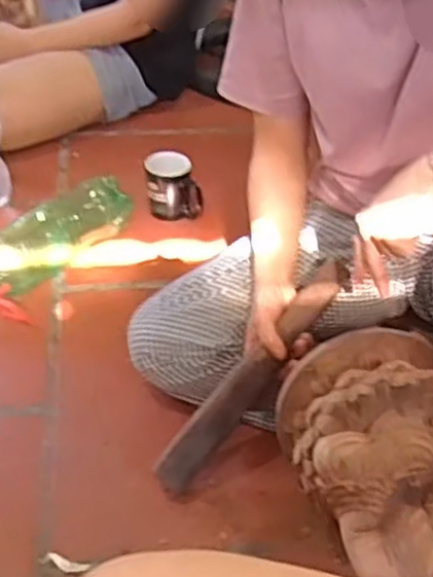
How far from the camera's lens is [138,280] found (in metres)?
1.248

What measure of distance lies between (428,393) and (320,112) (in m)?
0.383

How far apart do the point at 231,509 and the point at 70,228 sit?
69.5 centimetres

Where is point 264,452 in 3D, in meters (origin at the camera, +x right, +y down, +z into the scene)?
(0.066, 0.222, 0.947)

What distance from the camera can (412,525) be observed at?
27.35 inches

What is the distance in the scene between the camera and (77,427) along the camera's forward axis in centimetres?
97.9

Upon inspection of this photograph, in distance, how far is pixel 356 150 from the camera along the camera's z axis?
918 mm

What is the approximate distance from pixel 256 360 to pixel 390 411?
20.8 centimetres

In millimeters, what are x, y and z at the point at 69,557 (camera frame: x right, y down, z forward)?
(-178, 328, 847)

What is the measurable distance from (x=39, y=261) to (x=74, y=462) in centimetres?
43.0

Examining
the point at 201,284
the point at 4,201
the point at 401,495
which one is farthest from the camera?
the point at 4,201

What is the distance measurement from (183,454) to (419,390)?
1.019ft

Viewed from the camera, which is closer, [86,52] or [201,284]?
[201,284]

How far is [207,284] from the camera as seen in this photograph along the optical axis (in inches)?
38.93

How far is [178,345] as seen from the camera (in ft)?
3.150

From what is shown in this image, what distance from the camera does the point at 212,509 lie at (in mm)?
885

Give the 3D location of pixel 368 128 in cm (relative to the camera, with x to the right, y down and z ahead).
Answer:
(18.6, -19.1, 89.5)

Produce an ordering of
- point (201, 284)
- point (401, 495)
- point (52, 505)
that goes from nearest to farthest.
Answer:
point (401, 495) → point (52, 505) → point (201, 284)

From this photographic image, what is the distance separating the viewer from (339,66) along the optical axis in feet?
2.902

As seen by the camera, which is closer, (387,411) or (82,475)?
(387,411)

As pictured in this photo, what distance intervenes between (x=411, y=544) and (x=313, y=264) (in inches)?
16.33

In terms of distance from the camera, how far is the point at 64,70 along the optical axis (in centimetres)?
147.5

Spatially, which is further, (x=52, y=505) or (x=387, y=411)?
(x=52, y=505)
